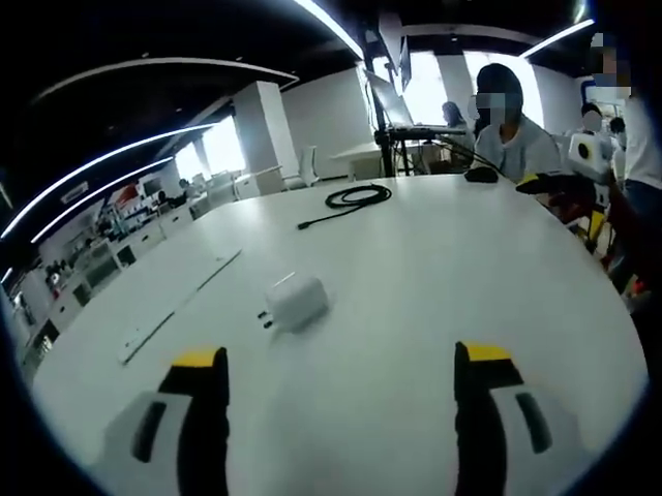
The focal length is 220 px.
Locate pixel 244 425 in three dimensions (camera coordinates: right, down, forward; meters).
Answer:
(-0.066, 0.126, 0.107)

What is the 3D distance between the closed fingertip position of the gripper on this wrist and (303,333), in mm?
71

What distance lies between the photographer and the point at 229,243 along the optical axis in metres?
0.44

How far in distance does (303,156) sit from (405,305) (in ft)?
9.97

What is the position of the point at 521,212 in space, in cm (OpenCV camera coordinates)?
(32.7, -6.4, 27.9)

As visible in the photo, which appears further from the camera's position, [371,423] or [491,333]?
[491,333]

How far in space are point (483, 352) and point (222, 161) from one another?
605.3cm

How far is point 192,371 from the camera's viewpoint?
67 millimetres

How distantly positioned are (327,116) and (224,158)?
2.79 meters

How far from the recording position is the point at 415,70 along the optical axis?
3098 mm

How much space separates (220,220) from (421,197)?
2.070 feet

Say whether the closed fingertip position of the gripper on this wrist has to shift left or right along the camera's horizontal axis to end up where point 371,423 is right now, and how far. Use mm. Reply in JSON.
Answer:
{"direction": "right", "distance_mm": 24}

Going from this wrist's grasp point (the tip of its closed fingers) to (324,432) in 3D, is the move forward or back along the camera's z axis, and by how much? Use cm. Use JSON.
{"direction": "back", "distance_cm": 2.4}

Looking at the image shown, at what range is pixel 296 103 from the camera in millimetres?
4210

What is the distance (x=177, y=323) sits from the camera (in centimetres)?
22.3

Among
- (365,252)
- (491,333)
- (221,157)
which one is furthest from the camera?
(221,157)

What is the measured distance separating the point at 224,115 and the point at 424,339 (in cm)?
607.8

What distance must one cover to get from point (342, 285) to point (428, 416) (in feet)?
0.53

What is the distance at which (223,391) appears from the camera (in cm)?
7.3

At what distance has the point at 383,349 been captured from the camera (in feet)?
0.50

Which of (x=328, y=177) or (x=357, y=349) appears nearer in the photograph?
(x=357, y=349)

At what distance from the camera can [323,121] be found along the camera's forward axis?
4.26 meters

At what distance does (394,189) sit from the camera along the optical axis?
528mm

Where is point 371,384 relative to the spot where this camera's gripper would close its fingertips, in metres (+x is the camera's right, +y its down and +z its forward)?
(0.026, 0.043, 0.003)

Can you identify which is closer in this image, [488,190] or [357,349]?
[357,349]

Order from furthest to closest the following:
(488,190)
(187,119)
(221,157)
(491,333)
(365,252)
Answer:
(221,157), (187,119), (488,190), (365,252), (491,333)

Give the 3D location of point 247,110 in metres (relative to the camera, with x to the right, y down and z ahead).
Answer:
(-1.795, -2.784, 3.485)
